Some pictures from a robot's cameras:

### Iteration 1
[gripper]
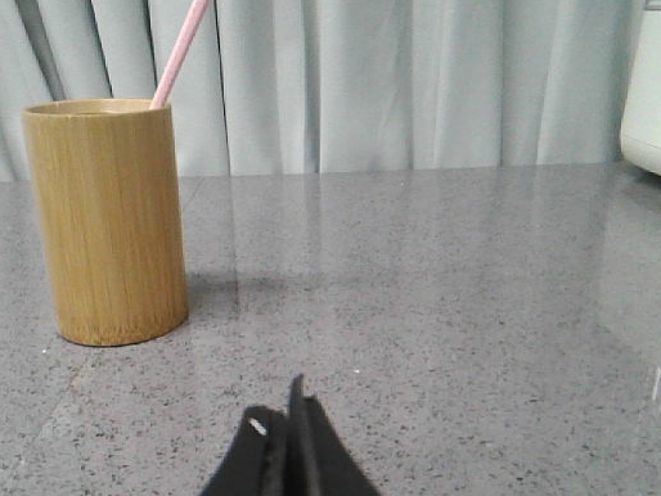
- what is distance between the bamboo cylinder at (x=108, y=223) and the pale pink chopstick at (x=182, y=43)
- 10.4 cm.

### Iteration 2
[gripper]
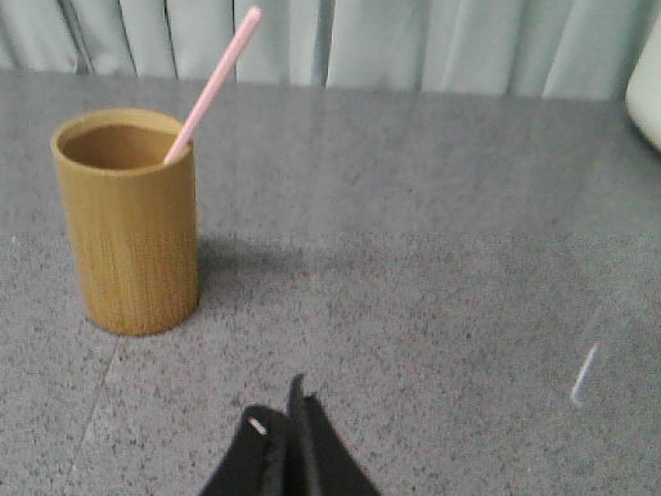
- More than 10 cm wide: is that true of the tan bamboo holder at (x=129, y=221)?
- No.
